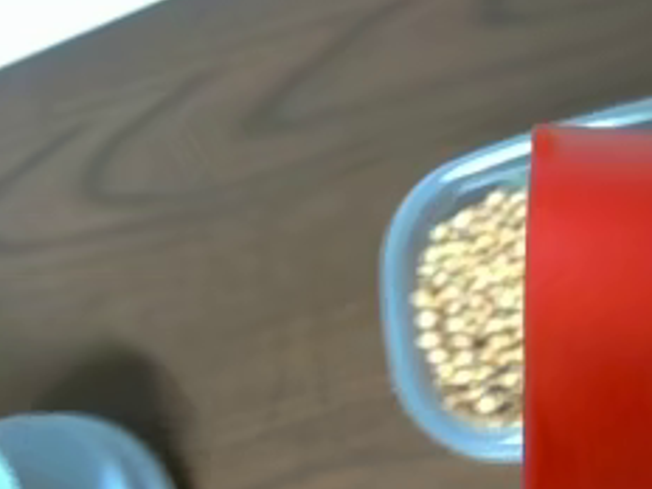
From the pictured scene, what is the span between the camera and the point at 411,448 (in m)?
0.391

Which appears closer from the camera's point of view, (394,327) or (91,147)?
(394,327)

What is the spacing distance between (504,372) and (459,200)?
7.0cm

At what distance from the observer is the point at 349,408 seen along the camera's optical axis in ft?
1.352

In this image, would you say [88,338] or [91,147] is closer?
[88,338]

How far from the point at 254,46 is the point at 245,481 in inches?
9.34

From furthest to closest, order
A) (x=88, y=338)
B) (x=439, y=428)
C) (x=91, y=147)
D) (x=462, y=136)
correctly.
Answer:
(x=91, y=147) > (x=88, y=338) > (x=462, y=136) > (x=439, y=428)

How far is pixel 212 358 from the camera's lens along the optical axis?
458mm

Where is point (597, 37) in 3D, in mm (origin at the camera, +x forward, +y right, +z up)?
(425, 128, 98)

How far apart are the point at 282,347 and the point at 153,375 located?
7.2 centimetres

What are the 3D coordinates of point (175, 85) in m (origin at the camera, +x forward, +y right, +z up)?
(0.540, -0.079, 0.086)

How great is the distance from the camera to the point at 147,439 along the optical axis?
457mm

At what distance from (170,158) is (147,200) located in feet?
0.084

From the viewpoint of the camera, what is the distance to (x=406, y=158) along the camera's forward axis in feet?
1.475

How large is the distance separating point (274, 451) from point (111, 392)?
10.1 centimetres

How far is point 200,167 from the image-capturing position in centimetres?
50.8

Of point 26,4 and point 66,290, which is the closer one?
point 66,290

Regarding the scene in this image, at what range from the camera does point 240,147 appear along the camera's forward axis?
19.70 inches

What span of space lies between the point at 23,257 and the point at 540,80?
29.8 cm

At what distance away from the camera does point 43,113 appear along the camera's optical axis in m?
0.579

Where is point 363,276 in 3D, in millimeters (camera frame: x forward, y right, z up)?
(435, 19, -15)

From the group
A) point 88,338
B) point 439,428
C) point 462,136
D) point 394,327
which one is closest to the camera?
point 439,428

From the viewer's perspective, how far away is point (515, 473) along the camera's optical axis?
365mm
